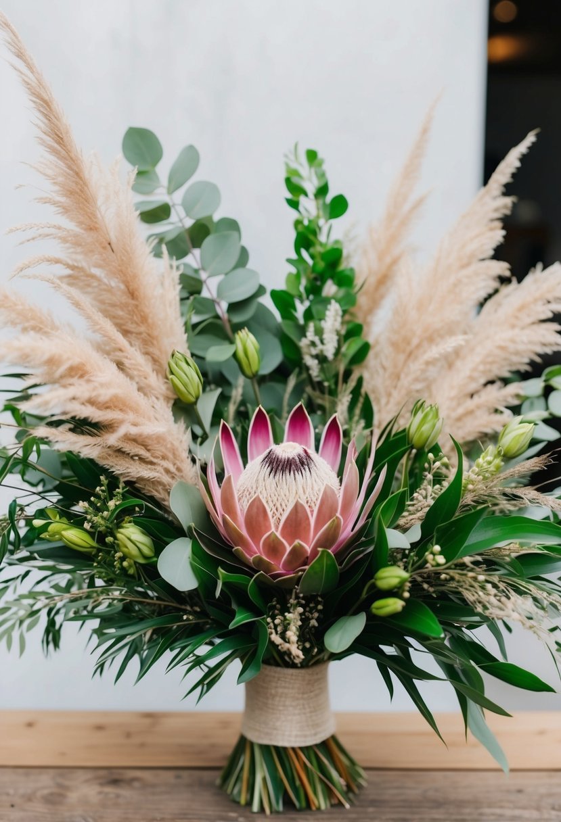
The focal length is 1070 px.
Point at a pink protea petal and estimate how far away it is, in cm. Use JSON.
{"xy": [365, 483], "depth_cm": 83.0}
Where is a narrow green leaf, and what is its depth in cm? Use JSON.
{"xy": [485, 734], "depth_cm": 81.3}
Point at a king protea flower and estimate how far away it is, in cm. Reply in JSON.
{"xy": [288, 494], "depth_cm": 81.1}
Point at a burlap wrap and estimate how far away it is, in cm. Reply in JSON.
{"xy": [288, 707], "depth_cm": 90.0}
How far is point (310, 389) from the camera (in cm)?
100.7
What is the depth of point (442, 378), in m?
0.961
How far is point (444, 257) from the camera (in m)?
0.975
